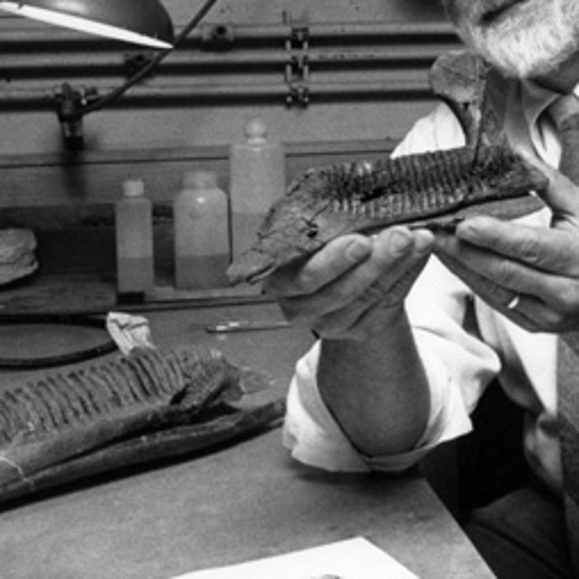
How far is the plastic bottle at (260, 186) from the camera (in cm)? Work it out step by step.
Opposite edges: (249, 120), (249, 246)
True span ≈ 23.2 cm
Apparent span = 246 − 120 = 126 px
Focal length ≈ 1180 px
Depth = focal length × true span ÷ apparent span = 1180 × 23.2 ÷ 126 = 217.3 cm
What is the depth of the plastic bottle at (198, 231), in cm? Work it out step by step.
Opposite edges: (200, 170), (203, 291)
True span ≈ 21.3 cm
Apparent span = √((203 − 200)² + (291 − 170)²) = 121 px
Depth = focal length × true span ÷ apparent span = 1180 × 21.3 ÷ 121 = 207.7 cm
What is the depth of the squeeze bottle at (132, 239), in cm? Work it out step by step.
Opposite edges: (133, 179), (136, 299)
True span ≈ 20.5 cm
Apparent span = √((136 − 133)² + (299 − 179)²) = 120 px
Depth = focal length × true span ÷ apparent span = 1180 × 20.5 ÷ 120 = 201.6 cm
